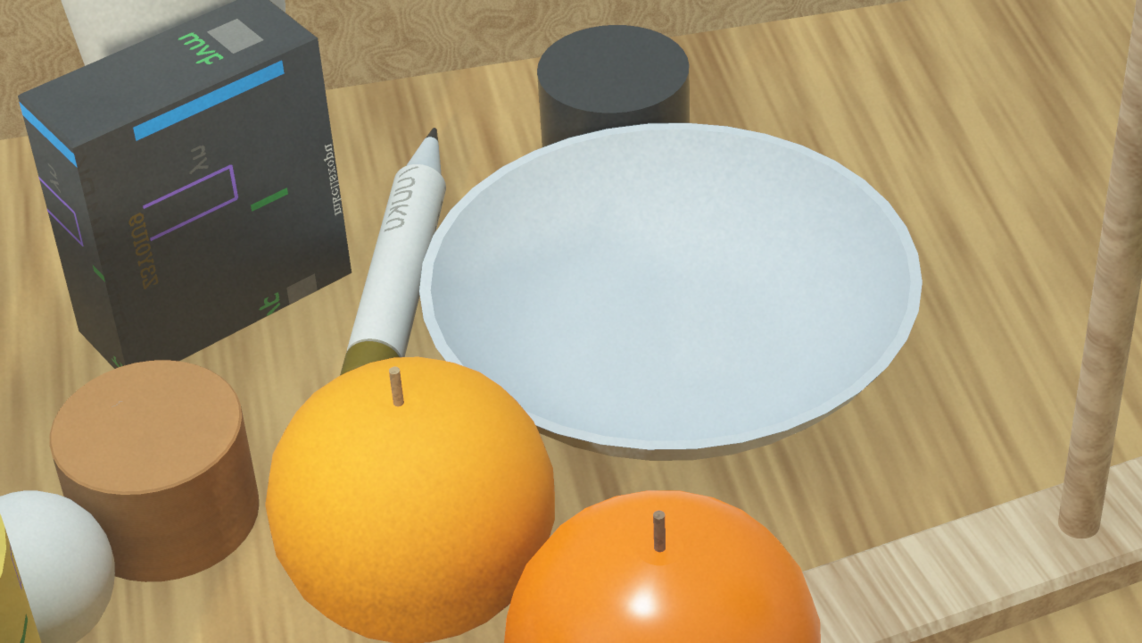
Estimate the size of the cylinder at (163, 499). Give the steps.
Physical size ≈ 5.7 cm
Opposite edges: (129, 364), (183, 577)
Apparent size = √((183 − 129)² + (577 − 364)²) = 220 px
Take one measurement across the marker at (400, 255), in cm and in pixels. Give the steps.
Physical size ≈ 1.4 cm
Opposite edges: (374, 248), (422, 261)
Apparent size = √((422 − 374)² + (261 − 248)²) = 50 px
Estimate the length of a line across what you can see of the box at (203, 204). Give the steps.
Physical size ≈ 8.8 cm
Opposite edges: (159, 34), (236, 331)
Apparent size = √((236 − 159)² + (331 − 34)²) = 307 px
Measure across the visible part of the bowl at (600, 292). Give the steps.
Physical size ≈ 13.2 cm
Opposite edges: (419, 292), (920, 292)
Apparent size = 920 − 419 = 501 px
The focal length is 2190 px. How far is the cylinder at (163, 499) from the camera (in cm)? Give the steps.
Depth = focal length × physical size / apparent size = 2190 × 5.7 / 220 = 56.7 cm
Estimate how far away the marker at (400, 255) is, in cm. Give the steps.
Depth = focal length × physical size / apparent size = 2190 × 1.4 / 50 = 61.3 cm
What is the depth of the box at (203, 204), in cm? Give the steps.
Depth = focal length × physical size / apparent size = 2190 × 8.8 / 307 = 62.8 cm
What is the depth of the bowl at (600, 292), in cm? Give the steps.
Depth = focal length × physical size / apparent size = 2190 × 13.2 / 501 = 57.7 cm
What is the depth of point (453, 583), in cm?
49.6
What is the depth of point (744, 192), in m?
0.630
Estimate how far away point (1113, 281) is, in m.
0.477
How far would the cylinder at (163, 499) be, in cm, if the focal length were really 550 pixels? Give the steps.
Depth = focal length × physical size / apparent size = 550 × 5.7 / 220 = 14.2 cm
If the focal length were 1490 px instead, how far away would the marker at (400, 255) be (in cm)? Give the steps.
Depth = focal length × physical size / apparent size = 1490 × 1.4 / 50 = 41.7 cm
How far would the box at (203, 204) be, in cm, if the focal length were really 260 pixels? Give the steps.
Depth = focal length × physical size / apparent size = 260 × 8.8 / 307 = 7.5 cm
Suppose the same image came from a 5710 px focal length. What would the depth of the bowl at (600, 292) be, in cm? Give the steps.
Depth = focal length × physical size / apparent size = 5710 × 13.2 / 501 = 150.4 cm
